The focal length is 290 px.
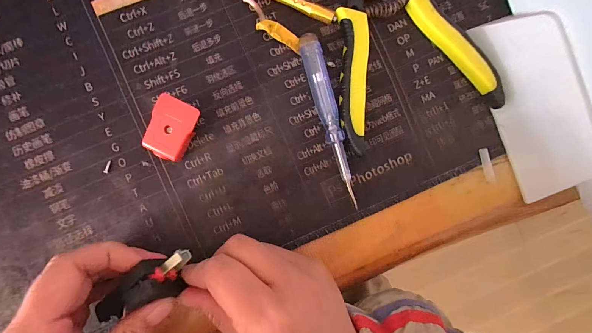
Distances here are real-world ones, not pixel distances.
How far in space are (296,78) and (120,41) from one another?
0.126 m

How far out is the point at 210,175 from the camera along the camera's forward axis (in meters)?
0.206

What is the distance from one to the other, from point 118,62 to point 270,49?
10.7 cm

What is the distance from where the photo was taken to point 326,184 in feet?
0.708

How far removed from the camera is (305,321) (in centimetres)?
15.1

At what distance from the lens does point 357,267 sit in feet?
0.724

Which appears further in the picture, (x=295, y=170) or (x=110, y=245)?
(x=295, y=170)

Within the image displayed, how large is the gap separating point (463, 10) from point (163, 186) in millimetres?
259

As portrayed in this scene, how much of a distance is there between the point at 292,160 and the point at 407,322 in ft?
0.446

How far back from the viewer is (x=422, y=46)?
0.219 meters

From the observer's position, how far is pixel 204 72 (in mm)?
209

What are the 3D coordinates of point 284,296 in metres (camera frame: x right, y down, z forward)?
(-0.006, 0.068, 0.153)

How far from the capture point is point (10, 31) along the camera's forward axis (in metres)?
0.201

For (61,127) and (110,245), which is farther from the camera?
(61,127)

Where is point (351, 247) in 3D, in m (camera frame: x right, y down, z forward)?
(0.041, 0.060, 0.219)

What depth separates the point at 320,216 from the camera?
8.43 inches

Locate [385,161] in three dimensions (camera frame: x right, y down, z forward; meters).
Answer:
(0.067, -0.004, 0.220)

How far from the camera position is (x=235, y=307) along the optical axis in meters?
0.151

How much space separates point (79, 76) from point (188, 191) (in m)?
0.109

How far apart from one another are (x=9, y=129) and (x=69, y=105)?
0.043m
